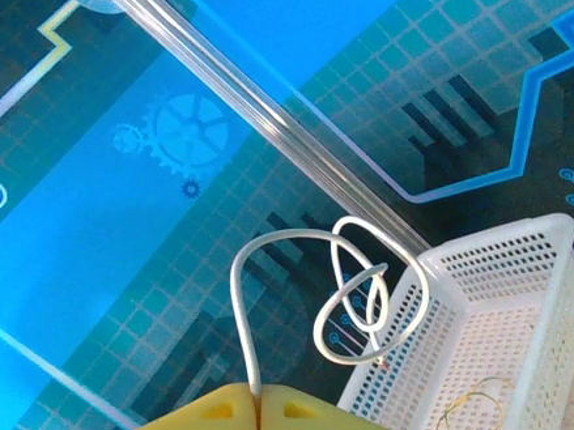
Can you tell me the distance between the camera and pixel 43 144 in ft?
2.329

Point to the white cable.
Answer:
(238,298)

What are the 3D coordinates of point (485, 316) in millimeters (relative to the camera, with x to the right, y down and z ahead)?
(275, 142, 726)

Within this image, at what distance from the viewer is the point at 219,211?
800 mm

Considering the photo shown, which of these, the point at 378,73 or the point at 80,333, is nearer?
the point at 378,73

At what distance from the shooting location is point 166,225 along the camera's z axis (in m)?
0.764

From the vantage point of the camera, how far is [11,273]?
0.670 meters

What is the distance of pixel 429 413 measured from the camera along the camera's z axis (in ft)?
2.208

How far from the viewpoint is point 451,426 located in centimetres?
62.9

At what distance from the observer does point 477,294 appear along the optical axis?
741mm

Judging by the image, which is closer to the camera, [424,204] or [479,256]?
[479,256]

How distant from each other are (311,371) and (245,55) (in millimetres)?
507

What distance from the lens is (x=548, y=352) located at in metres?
0.509

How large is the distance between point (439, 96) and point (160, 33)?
43.9 cm

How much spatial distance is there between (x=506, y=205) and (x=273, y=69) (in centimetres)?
38.0

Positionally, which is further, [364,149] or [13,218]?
[364,149]

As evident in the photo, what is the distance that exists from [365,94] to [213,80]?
0.257 metres

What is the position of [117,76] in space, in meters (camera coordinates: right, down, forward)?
(-0.259, -0.211, 0.766)

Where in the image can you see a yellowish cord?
(462, 401)
